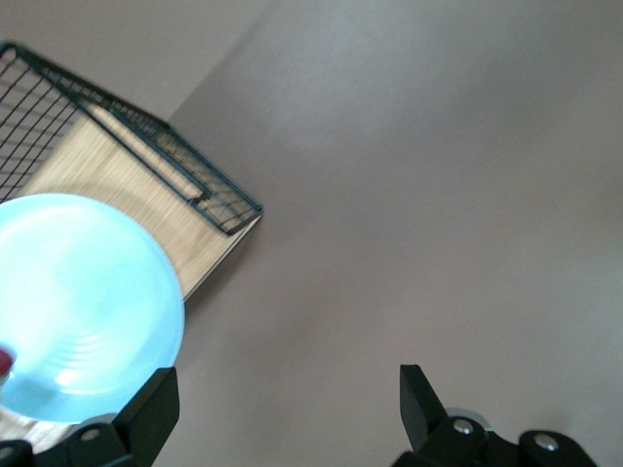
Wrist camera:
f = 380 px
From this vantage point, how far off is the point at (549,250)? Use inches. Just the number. 19.2
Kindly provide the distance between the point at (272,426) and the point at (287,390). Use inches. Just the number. 2.2
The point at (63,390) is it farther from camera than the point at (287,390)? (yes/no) no
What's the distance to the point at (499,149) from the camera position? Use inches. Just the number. 18.4
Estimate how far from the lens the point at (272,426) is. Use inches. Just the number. 19.9
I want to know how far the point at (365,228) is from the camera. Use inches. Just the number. 18.6
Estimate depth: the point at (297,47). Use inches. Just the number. 17.4
